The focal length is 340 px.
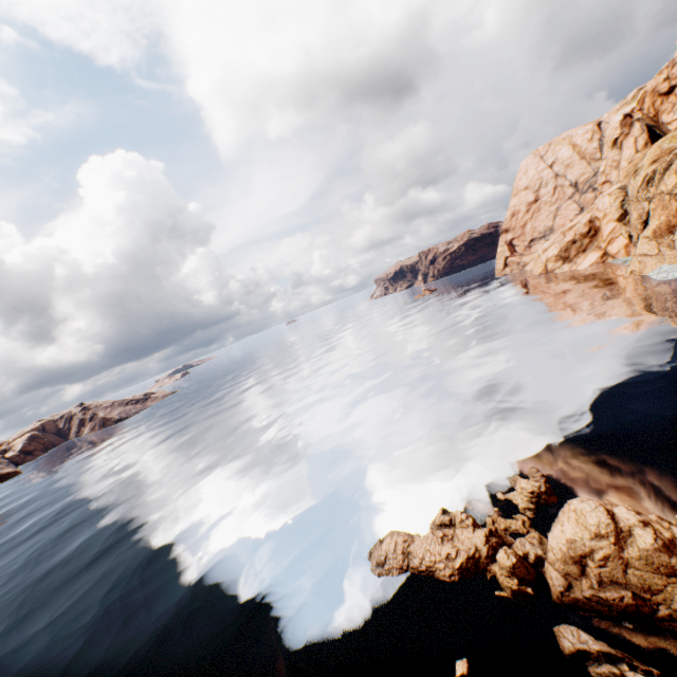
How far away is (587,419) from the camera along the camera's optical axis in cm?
2005

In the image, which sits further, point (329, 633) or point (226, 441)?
point (226, 441)

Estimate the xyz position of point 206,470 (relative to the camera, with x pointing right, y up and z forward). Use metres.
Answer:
(-14.43, -14.43, 37.09)

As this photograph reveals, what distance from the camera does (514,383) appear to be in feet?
92.5

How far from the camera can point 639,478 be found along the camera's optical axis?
1492 centimetres

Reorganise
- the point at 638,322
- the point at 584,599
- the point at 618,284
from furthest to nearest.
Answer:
the point at 618,284, the point at 638,322, the point at 584,599

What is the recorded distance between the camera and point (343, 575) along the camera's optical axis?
16.2 meters

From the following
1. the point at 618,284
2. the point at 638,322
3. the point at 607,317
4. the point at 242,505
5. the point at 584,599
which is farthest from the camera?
the point at 618,284

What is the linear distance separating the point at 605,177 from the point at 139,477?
94.6 m

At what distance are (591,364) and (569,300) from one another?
72.9 ft

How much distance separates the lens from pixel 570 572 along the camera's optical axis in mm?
11570

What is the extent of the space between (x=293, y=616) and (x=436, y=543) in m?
7.18

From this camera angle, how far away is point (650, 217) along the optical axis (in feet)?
140

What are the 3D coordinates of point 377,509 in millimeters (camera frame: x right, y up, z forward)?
(2260, -9999, 19812)

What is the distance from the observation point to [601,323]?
33062mm

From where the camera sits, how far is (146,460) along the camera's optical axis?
51.1 metres

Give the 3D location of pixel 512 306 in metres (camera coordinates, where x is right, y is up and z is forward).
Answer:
(27.55, 5.11, 53.59)

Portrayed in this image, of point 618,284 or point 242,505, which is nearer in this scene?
point 242,505

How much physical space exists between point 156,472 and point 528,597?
44.5 metres

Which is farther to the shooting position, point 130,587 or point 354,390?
point 354,390

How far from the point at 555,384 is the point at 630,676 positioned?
19.4 metres

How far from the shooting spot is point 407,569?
1500 centimetres

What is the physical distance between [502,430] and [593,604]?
40.4 ft
